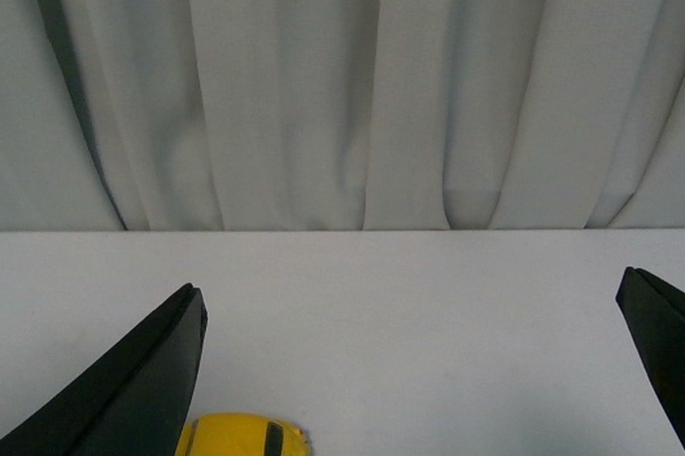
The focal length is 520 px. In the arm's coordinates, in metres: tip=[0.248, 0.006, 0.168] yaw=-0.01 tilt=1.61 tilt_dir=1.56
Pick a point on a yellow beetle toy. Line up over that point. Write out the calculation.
Yellow beetle toy: at (241, 446)
Spot straight below the gripper: below the picture
Offset right in the picture ≈ -0.076 m
Offset up in the picture ≈ 0.119 m
Picture right, in the arm's axes = (cos(yaw), sin(yaw)) = (cos(-0.01), sin(-0.01)) = (1.000, -0.010)
Picture up, in the arm's axes = (-sin(yaw), cos(yaw)) = (0.010, 1.000)
Move = offset right × picture right + offset up × picture up = -0.076 × (1.000, -0.010) + 0.119 × (0.010, 1.000) = (-0.075, 0.120) m
Target = tip + move = (0.248, 0.006) + (-0.075, 0.120) = (0.173, 0.126) m
Length of the move = √((-0.075)² + 0.120²) = 0.142 m
Already lined up (within 0.02 m)? 0.142 ≥ 0.02, so no
